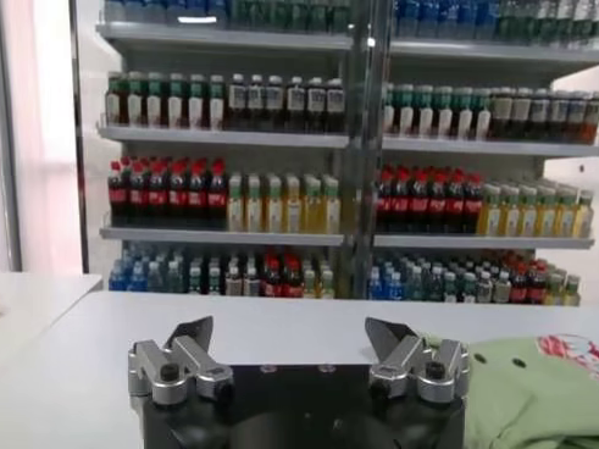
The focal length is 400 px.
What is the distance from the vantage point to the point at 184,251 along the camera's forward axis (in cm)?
161.7

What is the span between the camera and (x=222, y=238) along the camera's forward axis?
4.644 ft

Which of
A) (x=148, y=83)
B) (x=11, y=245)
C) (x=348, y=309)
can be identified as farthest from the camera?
(x=11, y=245)

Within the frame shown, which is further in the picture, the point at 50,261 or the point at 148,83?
the point at 50,261

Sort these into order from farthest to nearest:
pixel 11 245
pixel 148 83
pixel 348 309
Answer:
pixel 11 245 > pixel 148 83 > pixel 348 309

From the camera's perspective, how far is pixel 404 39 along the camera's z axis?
1.460 meters

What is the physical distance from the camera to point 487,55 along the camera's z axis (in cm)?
146.4

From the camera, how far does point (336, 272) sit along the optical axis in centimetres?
158.9

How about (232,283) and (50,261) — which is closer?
(232,283)

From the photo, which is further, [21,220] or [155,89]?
[21,220]

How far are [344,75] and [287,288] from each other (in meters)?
0.822

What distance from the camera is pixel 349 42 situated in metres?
1.414

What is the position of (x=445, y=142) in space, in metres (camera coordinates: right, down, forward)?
(0.526, -0.297, 1.492)

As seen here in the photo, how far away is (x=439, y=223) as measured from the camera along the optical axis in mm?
1580

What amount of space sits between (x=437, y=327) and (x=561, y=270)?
1.332 m

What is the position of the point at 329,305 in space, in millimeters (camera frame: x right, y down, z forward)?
(51, 139, 694)

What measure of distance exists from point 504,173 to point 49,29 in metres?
2.223

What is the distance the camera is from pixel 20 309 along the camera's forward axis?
580 millimetres

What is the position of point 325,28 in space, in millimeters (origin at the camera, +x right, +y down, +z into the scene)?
(88, -694, 1434)

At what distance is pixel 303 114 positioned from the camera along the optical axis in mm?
1452

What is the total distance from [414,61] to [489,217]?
0.660 metres

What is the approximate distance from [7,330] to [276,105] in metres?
1.110

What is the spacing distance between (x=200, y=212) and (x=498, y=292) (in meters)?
1.179
